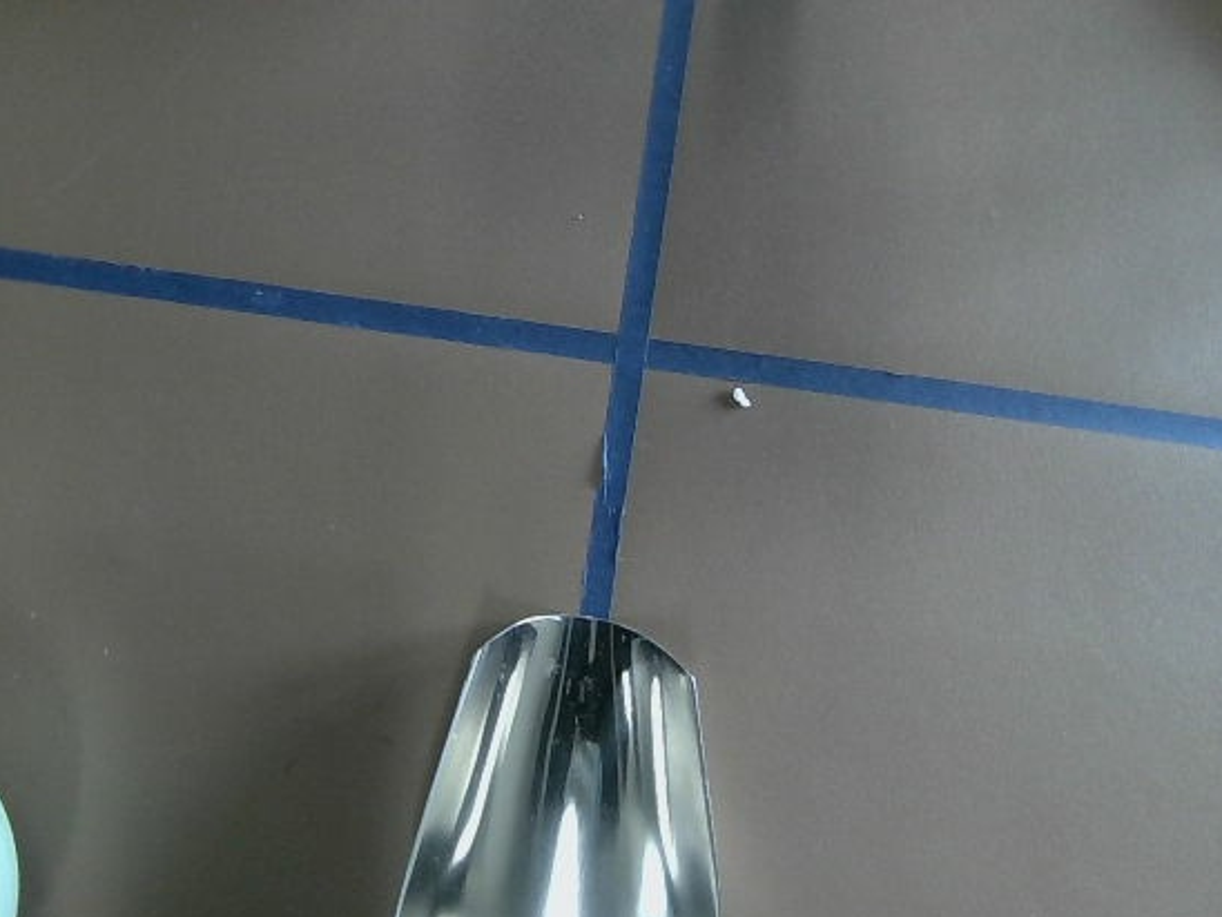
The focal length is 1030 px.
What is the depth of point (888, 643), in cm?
34.8
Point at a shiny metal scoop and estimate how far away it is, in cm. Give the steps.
Pixel: (558, 909)
Opposite edges: (415, 843), (712, 843)
Apparent size = 712 − 415 = 297 px
True size ≈ 9.3 cm
Depth = focal length × true size ÷ apparent size = 1030 × 9.3 ÷ 297 = 32.3 cm
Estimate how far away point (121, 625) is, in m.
0.337
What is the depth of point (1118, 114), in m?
0.352
